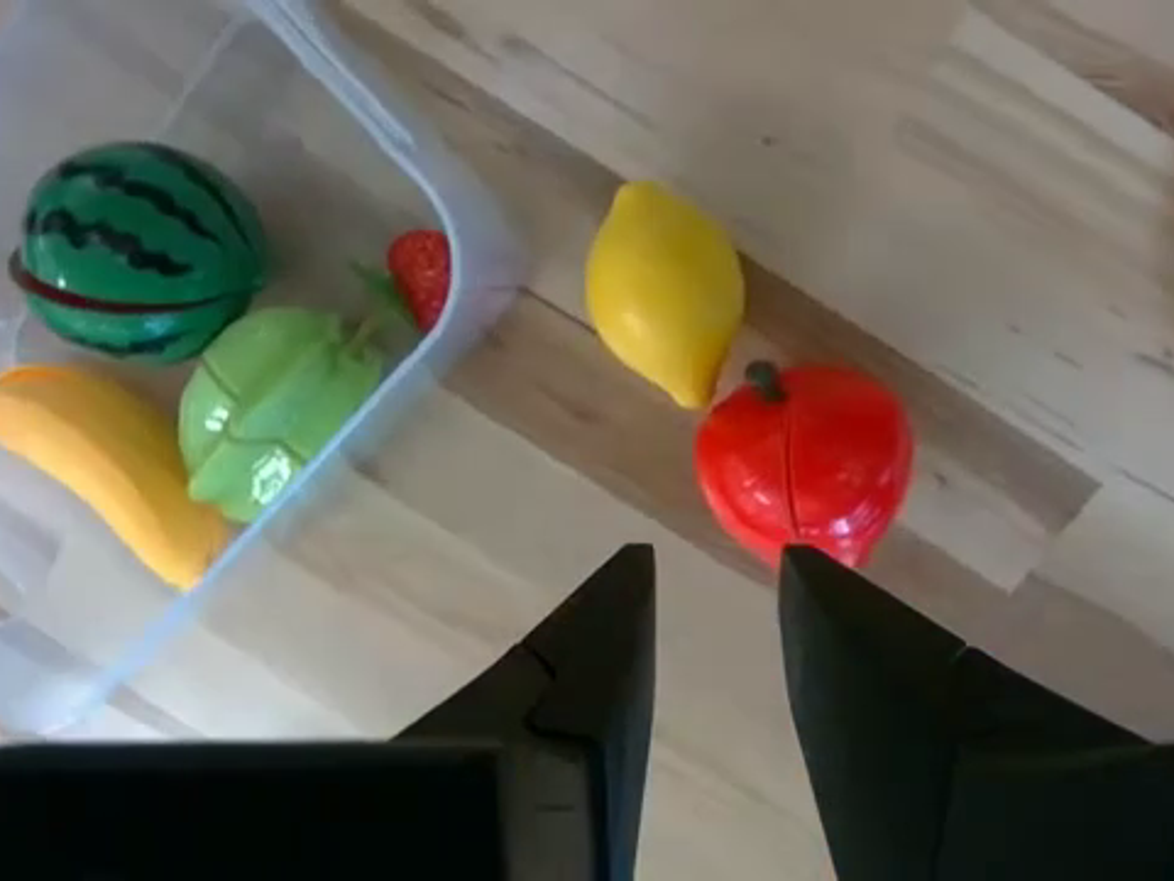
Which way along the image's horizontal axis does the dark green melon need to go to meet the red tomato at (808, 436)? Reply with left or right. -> right
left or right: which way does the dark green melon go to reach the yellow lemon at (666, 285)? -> right
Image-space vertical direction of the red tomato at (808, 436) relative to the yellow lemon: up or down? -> down
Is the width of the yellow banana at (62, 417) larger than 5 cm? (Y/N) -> N
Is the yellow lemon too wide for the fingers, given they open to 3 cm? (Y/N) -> Y
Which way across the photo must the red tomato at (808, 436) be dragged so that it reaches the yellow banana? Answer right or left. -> left
